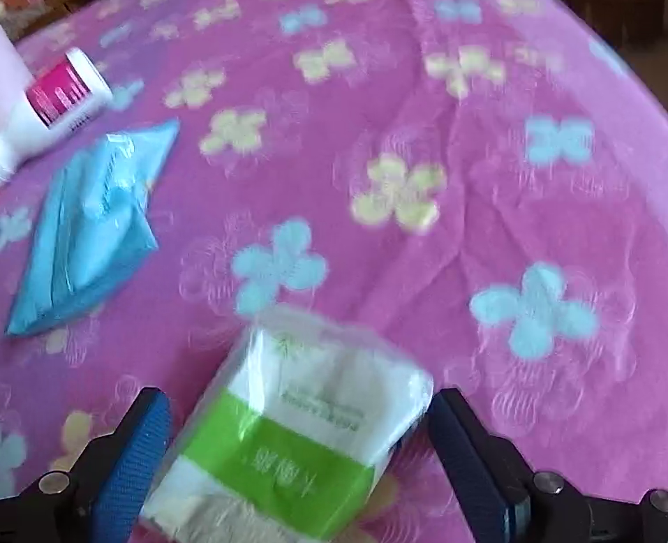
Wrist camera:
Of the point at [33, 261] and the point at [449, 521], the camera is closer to the point at [449, 521].
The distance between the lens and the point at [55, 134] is 23.3 centimetres.
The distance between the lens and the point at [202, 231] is 17.7 centimetres.
